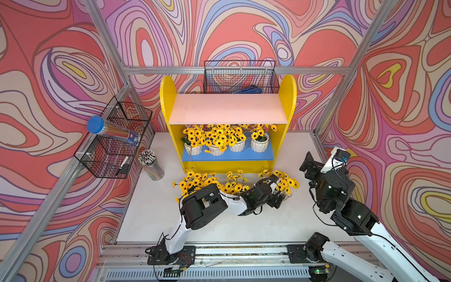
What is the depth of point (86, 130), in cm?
63.1
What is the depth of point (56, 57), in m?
0.565
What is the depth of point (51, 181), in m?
0.550
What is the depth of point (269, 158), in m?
0.913
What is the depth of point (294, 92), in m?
0.644
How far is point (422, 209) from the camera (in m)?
0.590
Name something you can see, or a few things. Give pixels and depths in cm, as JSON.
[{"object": "blue object in rear basket", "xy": [252, 89], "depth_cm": 90.4}, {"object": "blue capped pencil tube", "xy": [96, 124], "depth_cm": 63.4}]
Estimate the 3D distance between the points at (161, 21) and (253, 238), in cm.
106.6
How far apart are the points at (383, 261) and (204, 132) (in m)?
0.742
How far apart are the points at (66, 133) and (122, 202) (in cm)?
45.9
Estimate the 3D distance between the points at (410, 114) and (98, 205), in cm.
128.8
